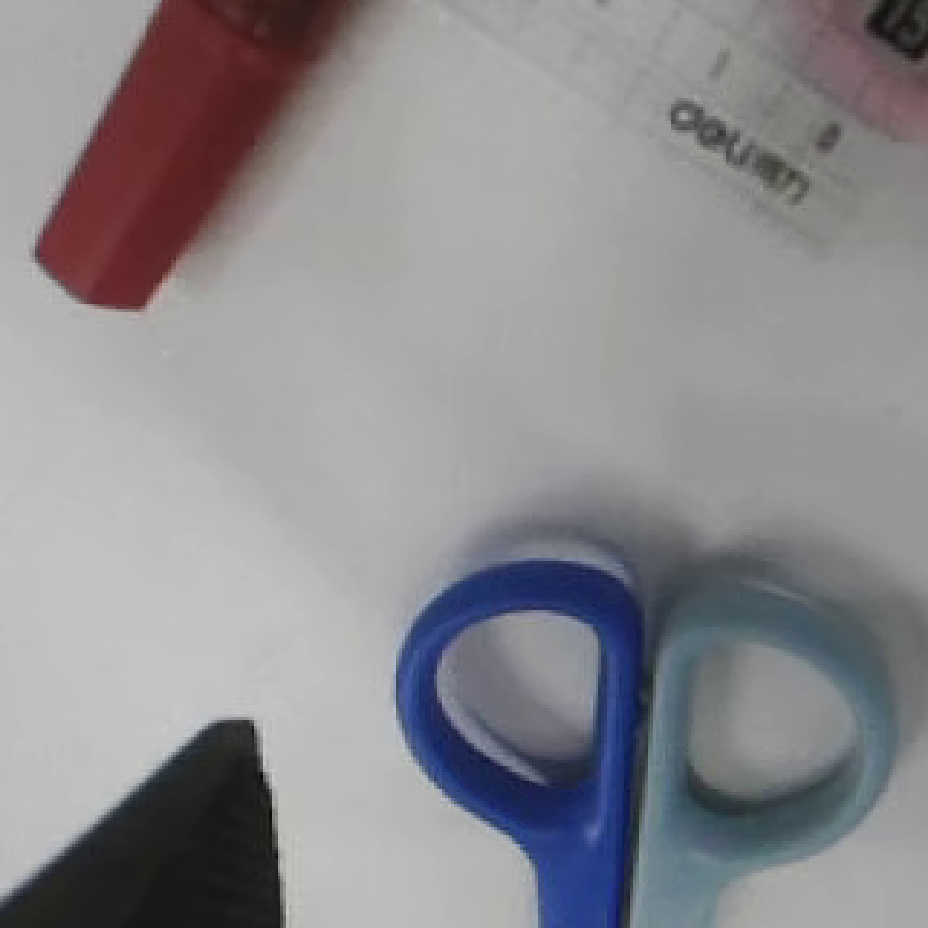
**Question:** Does the ray from the fingers go within 4.9 centimetres of the blue scissors? True or false?
**Answer:** True.

**Question:** Depth estimate for the blue scissors, please. Give it in cm. Number only.
**Answer:** 15.9

